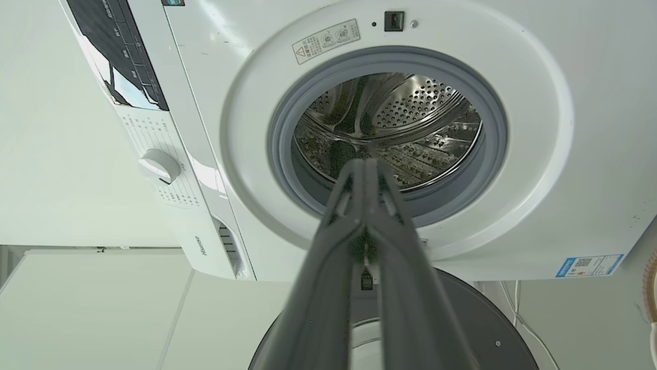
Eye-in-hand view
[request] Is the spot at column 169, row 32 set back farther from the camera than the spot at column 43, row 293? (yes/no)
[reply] No.
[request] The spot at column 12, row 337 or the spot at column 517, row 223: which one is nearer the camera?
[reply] spot at column 517, row 223
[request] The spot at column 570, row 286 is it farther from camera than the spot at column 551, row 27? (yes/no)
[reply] Yes.
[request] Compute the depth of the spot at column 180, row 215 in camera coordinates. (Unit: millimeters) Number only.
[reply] 620
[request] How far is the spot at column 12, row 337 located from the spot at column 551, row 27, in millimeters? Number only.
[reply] 1744
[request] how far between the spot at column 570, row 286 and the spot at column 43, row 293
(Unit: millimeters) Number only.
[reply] 1743
